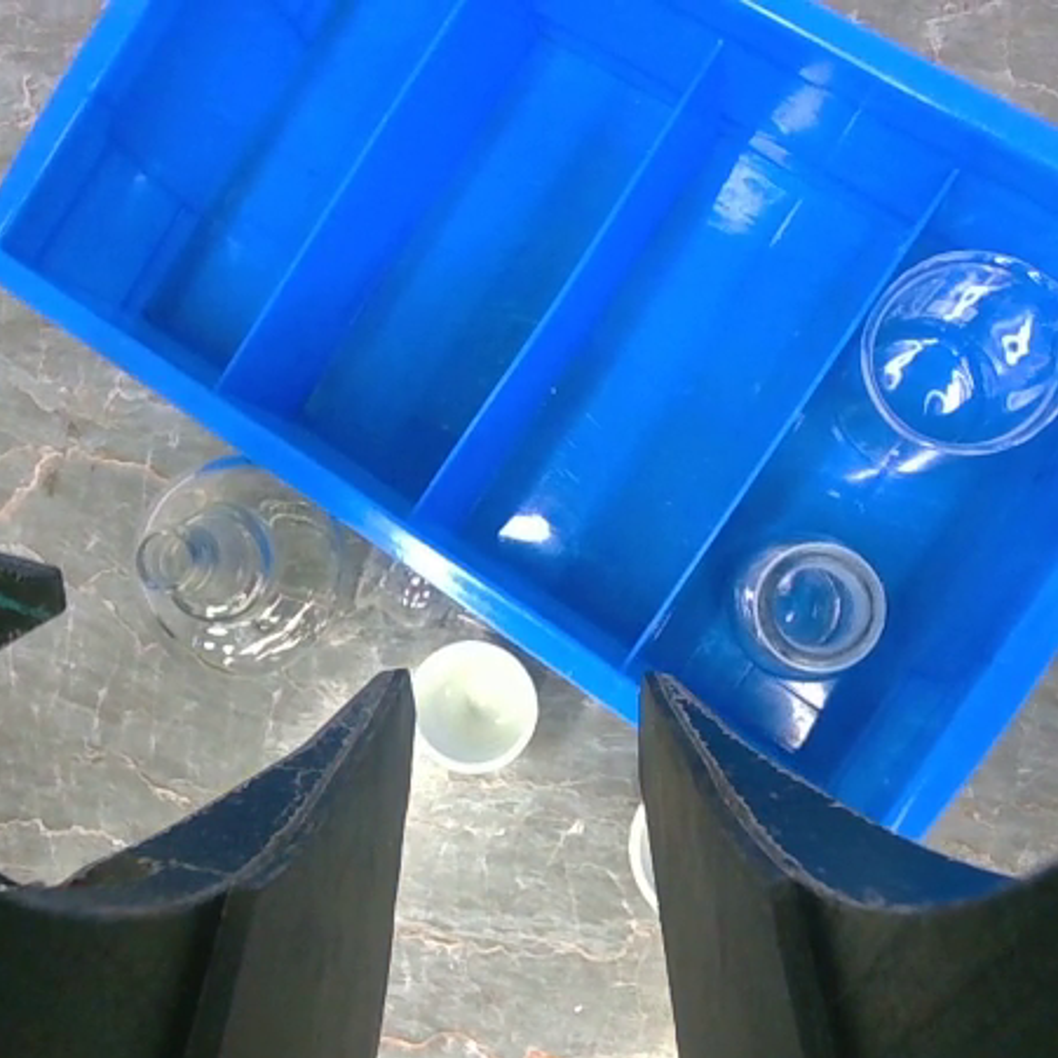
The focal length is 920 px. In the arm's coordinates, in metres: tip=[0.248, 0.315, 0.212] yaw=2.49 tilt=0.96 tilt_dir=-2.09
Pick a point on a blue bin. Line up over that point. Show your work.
Blue bin: at (524, 275)
Going straight down, the gripper lands at: (601, 670)
Offset right in the picture ≈ -0.036 m
Offset up in the picture ≈ 0.148 m
Picture right, in the arm's axes = (cos(yaw), sin(yaw)) = (cos(2.49), sin(2.49)) = (-0.795, 0.606)
Picture up, in the arm's axes = (-sin(yaw), cos(yaw)) = (-0.606, -0.795)
Move = offset right × picture right + offset up × picture up = -0.036 × (-0.795, 0.606) + 0.148 × (-0.606, -0.795) = (-0.061, -0.139) m
Goal = tip + move = (0.248, 0.315) + (-0.061, -0.139) = (0.187, 0.176) m
Distance to move = √((-0.061)² + (-0.139)²) = 0.152 m
Lined up already (within 0.02 m)? 0.152 ≥ 0.02, so no
